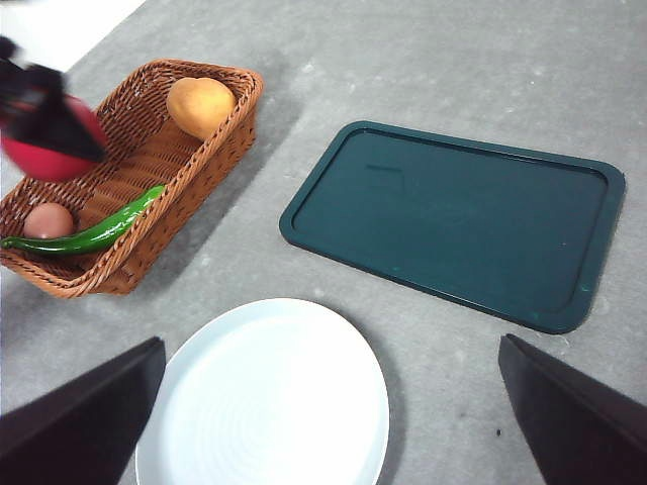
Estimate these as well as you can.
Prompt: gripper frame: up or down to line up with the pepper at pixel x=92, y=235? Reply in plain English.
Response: To aim directly at the pepper at pixel x=92, y=235, the end effector must shift, in its own frame, down.

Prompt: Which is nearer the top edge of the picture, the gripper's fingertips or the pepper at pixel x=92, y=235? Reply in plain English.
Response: The pepper at pixel x=92, y=235 is closer to the top edge than the gripper's fingertips.

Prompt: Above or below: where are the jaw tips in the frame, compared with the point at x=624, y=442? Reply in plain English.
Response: In the frame, the jaw tips are above the point at x=624, y=442.

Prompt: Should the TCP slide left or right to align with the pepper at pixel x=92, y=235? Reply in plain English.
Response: To center on the pepper at pixel x=92, y=235, the arm must translate left.

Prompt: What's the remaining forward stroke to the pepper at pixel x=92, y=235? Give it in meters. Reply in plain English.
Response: Along where the gripper points, the separation between its tips and the pepper at pixel x=92, y=235 is 0.309 m.

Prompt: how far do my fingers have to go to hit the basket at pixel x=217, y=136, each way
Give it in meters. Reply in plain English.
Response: In the end effector's own frame, reaching the basket at pixel x=217, y=136 takes a move of 0.110 m to the left, 0.007 m up and 0.343 m forward.

